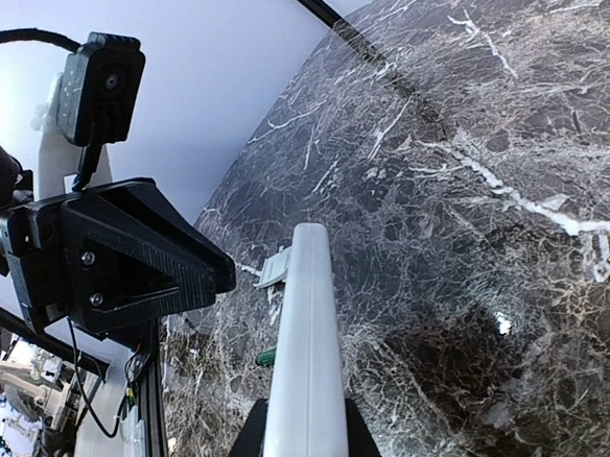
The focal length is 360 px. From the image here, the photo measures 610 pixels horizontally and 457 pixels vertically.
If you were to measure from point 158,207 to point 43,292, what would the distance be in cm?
7.2

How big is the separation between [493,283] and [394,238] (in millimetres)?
80

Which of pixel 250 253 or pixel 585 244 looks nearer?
pixel 585 244

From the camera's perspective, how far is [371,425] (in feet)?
0.506

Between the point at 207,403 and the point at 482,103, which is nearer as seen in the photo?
the point at 482,103

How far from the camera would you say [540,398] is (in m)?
0.101

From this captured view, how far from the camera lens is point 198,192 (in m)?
0.754

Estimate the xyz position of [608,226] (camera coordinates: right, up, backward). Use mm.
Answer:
(123, 1, -109)

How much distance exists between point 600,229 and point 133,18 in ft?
2.745

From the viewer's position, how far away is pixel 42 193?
15.0 centimetres

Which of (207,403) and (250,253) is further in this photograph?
(250,253)

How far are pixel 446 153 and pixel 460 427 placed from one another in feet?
0.532

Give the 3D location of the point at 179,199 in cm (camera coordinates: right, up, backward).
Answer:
(-26.9, 6.2, -73.3)

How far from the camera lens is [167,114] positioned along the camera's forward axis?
697mm

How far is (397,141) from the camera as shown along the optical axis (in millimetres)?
269

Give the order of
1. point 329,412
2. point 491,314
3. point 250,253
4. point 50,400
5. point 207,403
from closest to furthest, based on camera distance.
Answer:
point 329,412 → point 491,314 → point 207,403 → point 250,253 → point 50,400

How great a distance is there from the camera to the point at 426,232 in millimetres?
196

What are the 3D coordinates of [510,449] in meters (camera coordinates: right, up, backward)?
(0.075, -0.080, -0.098)

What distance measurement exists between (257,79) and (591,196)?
74.6 cm

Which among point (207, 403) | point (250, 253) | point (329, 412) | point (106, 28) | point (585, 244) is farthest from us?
point (106, 28)

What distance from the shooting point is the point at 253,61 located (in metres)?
0.741

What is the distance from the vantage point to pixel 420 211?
209mm

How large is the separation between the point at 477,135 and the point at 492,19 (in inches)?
5.59
